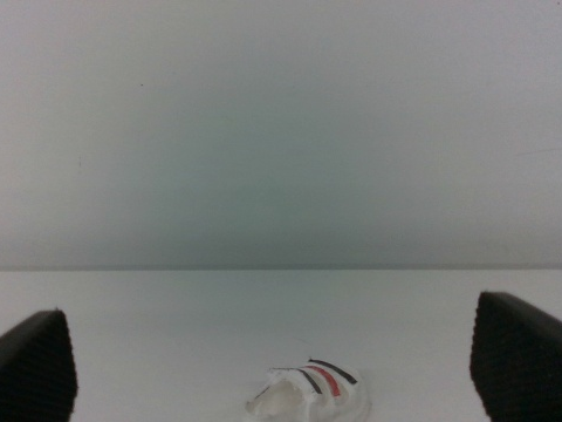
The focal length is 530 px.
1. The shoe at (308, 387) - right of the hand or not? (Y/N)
Y
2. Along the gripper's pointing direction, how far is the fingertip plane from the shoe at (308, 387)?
approx. 0.208 m
